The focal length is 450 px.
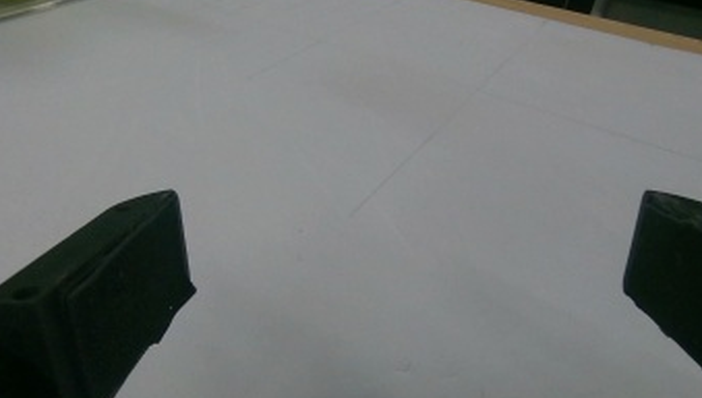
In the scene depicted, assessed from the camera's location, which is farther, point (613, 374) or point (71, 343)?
point (613, 374)

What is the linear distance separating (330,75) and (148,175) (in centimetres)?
12.5

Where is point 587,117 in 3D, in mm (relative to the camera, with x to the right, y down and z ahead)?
(133, -46, 246)

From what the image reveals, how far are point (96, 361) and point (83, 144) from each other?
18.9 centimetres

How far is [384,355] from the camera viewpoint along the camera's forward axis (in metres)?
0.140

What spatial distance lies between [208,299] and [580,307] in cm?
12.9

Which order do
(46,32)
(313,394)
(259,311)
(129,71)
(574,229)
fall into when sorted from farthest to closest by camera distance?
(46,32), (129,71), (574,229), (259,311), (313,394)

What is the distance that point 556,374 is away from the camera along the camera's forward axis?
136 millimetres

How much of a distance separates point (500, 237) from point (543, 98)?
4.90 inches

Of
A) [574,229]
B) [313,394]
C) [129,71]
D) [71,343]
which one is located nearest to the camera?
[71,343]

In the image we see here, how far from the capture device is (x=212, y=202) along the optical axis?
7.53 inches

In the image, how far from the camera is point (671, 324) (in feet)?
0.256

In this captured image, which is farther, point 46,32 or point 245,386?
point 46,32

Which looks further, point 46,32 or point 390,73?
point 46,32

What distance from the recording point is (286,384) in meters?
0.133

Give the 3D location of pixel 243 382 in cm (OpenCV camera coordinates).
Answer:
(-3.2, 5.4, 13.4)

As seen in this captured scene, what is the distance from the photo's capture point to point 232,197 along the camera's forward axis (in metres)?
0.193

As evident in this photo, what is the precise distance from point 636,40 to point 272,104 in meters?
0.284

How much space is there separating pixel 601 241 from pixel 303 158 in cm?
13.4

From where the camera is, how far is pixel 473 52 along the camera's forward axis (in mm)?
306

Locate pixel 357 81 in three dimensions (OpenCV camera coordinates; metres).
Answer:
(0.004, -0.071, 0.272)

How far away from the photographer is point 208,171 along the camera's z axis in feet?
0.678

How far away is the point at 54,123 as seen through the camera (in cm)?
23.4
